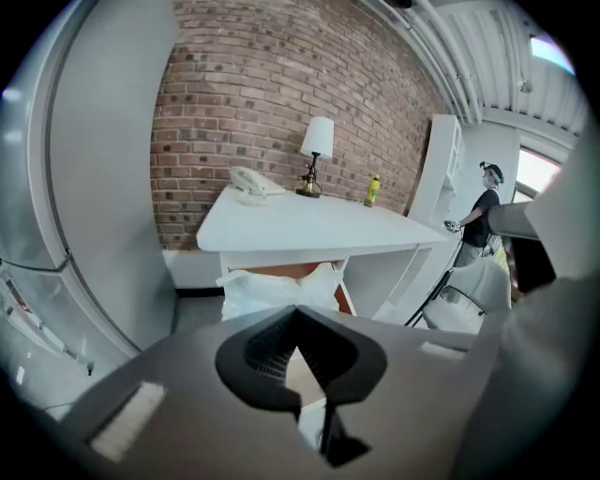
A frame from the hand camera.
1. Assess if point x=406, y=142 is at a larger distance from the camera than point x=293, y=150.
Yes
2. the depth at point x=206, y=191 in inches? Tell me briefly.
Roughly 24.8 inches from the viewpoint.
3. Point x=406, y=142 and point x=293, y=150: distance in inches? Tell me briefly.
Roughly 45.3 inches.
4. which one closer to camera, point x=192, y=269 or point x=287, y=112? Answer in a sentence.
That's point x=287, y=112.
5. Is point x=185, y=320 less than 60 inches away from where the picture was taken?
Yes
